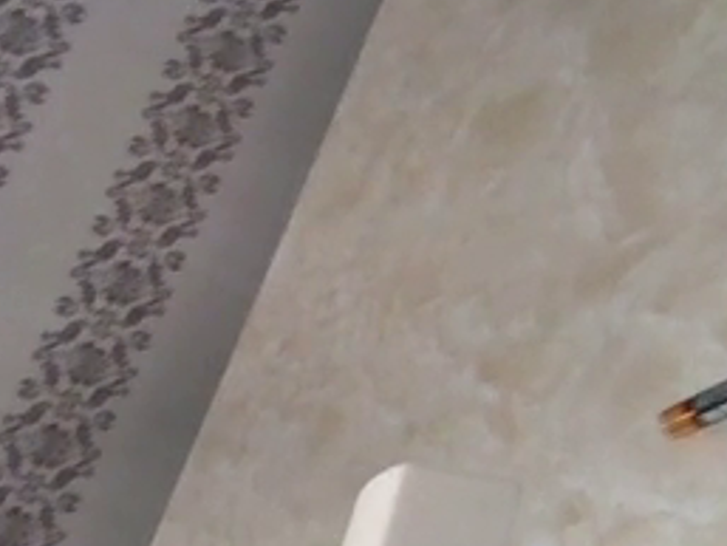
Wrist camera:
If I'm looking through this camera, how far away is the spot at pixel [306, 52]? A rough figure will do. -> Around 32 in.
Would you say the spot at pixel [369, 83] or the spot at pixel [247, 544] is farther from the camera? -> The spot at pixel [369, 83].
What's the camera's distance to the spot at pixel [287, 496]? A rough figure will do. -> Around 22 in.
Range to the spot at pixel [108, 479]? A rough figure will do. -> Around 29 in.
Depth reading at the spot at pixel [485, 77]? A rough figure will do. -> Around 23 in.
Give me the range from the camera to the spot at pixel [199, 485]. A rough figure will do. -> Around 26 in.
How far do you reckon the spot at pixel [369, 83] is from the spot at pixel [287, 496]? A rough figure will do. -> Around 11 in.
